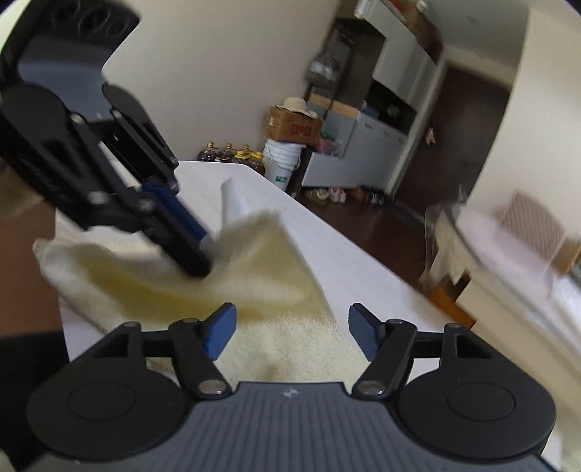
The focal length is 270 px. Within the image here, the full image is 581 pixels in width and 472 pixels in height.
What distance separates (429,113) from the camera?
9.057 feet

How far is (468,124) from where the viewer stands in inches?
97.16

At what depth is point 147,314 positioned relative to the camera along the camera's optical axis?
0.586ft

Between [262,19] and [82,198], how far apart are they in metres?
2.048

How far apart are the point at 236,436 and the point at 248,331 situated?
0.167 m

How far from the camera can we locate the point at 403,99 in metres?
2.423

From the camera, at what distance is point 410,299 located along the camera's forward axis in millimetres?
326

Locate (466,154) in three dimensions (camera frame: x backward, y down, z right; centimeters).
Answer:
(-254.7, -106.4, 204.4)

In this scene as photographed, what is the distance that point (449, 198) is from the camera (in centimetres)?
275.7

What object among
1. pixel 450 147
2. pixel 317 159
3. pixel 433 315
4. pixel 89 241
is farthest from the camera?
pixel 450 147

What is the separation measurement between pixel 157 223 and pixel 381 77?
2592 millimetres

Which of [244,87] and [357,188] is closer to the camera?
[244,87]

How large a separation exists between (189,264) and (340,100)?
2.551 metres

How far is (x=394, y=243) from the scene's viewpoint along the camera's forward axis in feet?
7.203

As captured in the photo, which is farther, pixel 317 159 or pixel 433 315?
pixel 317 159

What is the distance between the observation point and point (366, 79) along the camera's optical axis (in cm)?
202.7

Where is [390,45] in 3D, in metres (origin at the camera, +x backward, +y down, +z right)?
(-1.826, -1.821, 0.897)
